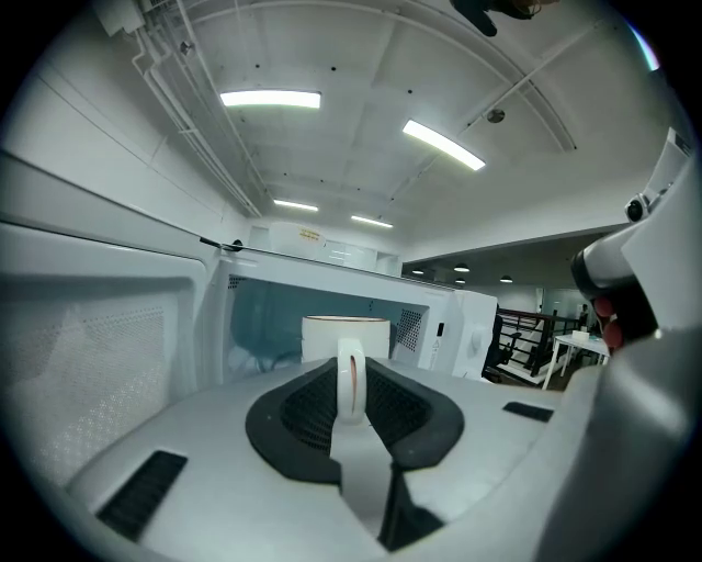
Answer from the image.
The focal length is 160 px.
So is the spot at (241, 344) further from the camera than 0.51m, would you say? Format: JSON -> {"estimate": false}
So is the spot at (450, 208) further from the camera than 7.7m, would you say? Format: JSON -> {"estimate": false}
So is the spot at (487, 165) further from the camera than 1.4m, would you say? Format: JSON -> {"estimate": true}
So is the spot at (336, 358) further from the camera than 0.04m, would you say? Format: JSON -> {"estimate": true}
So is the spot at (362, 224) further from the camera than 3m, would you say? Format: JSON -> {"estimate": true}
